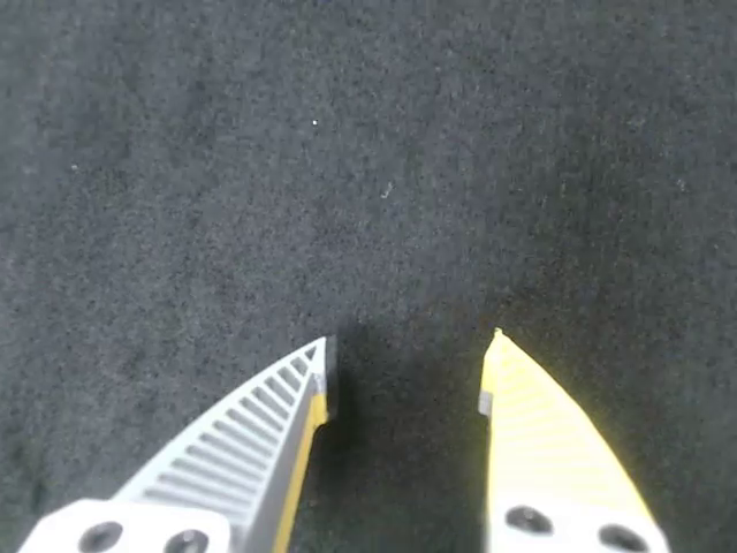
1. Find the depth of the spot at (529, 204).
14.3 centimetres.
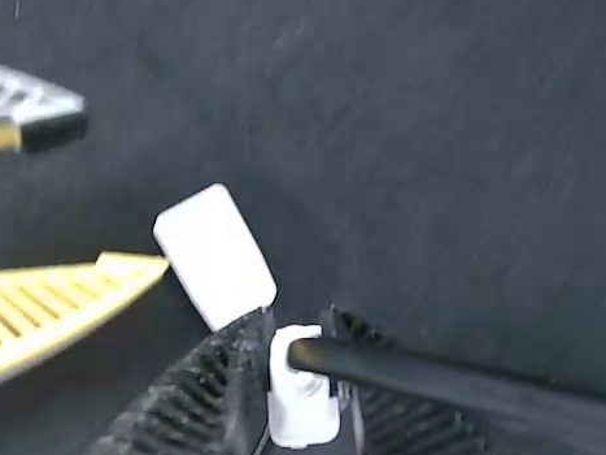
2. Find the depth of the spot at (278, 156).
24.5 centimetres.
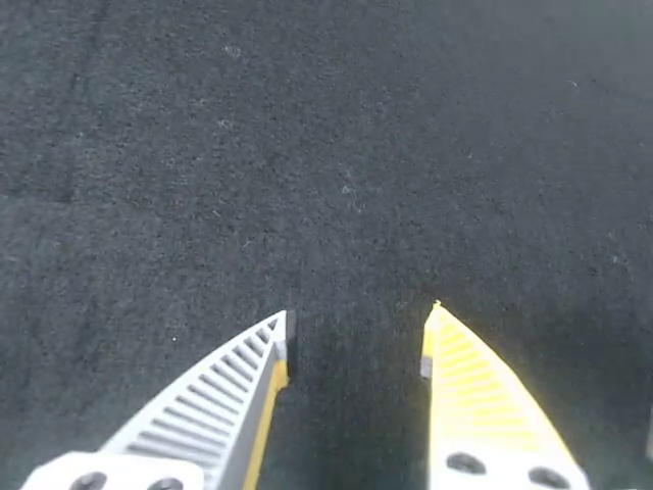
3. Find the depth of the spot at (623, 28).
33.5 centimetres.
